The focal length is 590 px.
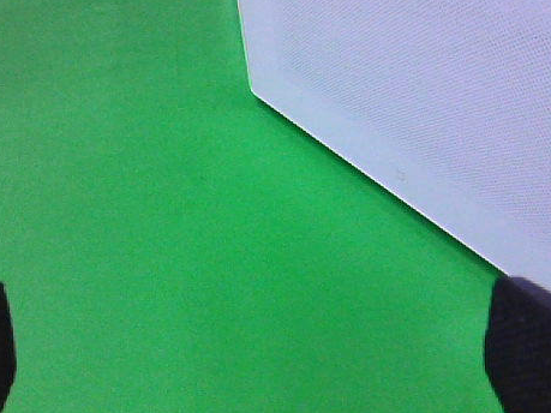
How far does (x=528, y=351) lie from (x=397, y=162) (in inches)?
12.74

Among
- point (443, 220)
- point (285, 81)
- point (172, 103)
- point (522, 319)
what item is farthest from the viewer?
point (172, 103)

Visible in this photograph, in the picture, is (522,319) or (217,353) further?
(217,353)

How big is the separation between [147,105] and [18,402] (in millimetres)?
285

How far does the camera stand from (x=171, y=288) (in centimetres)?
43.1

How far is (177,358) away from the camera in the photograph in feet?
1.31

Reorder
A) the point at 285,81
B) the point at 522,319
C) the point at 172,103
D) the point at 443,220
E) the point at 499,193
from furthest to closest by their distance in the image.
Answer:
the point at 172,103 → the point at 285,81 → the point at 443,220 → the point at 499,193 → the point at 522,319

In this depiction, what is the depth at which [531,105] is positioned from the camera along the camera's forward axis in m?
0.30

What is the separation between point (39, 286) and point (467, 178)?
1.033 feet

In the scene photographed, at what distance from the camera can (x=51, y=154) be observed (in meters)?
0.53

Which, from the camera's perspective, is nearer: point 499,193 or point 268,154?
point 499,193

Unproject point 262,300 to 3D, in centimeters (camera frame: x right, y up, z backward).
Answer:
(-0.9, -6.5, -41.7)

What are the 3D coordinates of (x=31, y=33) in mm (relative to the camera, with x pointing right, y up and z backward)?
(-279, 199, -662)

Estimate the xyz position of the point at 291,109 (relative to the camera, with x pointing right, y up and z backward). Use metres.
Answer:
(0.013, 0.083, -0.503)

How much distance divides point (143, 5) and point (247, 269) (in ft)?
1.28

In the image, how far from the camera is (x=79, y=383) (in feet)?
1.30

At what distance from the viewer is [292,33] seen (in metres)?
0.43

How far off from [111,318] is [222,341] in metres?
0.08

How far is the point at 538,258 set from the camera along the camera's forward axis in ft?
1.21

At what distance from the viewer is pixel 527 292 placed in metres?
0.11

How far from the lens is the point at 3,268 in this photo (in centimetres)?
46.0

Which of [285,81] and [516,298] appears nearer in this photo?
[516,298]

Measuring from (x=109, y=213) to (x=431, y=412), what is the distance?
28.1 cm
